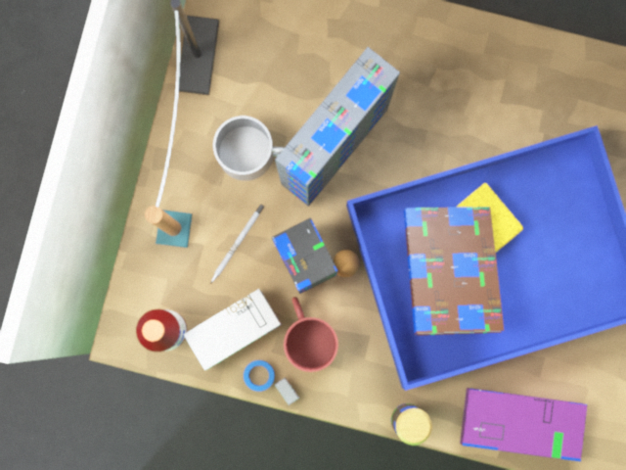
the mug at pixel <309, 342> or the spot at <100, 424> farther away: the spot at <100, 424>
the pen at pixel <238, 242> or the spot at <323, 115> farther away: the pen at pixel <238, 242>
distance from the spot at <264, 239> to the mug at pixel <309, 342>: 0.18 m
